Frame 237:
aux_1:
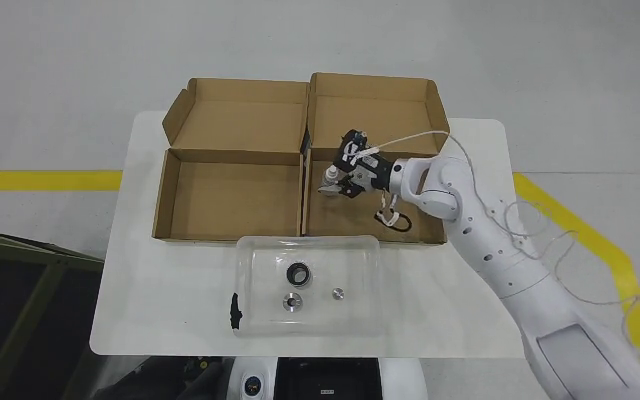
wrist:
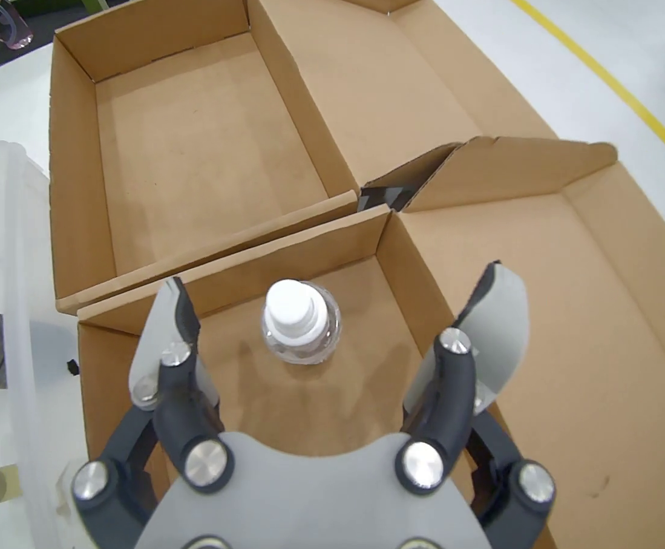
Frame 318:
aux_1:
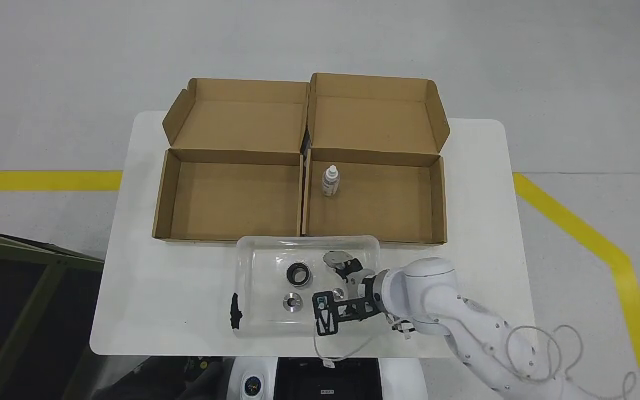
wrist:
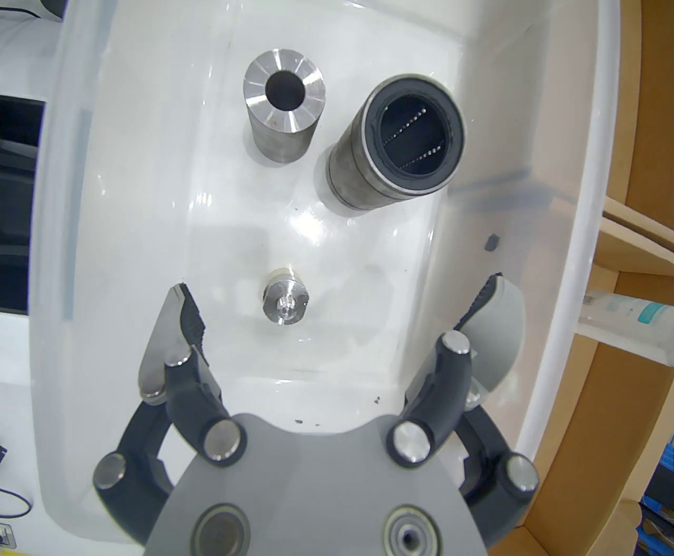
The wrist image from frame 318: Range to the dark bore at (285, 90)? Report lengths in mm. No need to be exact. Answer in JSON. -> {"result_mm": 117}
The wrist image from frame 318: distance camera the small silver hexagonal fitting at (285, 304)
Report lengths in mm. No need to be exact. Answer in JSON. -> {"result_mm": 129}
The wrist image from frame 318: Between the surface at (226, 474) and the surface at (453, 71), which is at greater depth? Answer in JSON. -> {"result": "surface at (453, 71)"}
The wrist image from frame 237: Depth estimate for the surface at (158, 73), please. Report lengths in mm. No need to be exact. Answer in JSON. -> {"result_mm": 322}
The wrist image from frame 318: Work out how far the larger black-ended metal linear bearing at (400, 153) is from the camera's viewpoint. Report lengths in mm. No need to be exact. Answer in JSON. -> {"result_mm": 146}
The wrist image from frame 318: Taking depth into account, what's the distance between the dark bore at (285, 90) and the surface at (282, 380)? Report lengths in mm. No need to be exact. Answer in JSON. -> {"result_mm": 184}
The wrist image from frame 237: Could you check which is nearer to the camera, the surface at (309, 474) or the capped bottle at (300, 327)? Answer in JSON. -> {"result": "surface at (309, 474)"}
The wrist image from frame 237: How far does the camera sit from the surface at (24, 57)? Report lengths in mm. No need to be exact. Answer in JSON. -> {"result_mm": 350}
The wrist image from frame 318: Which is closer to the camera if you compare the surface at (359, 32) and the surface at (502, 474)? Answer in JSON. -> {"result": "surface at (502, 474)"}
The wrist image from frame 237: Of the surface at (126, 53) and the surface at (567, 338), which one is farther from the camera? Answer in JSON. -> {"result": "surface at (126, 53)"}
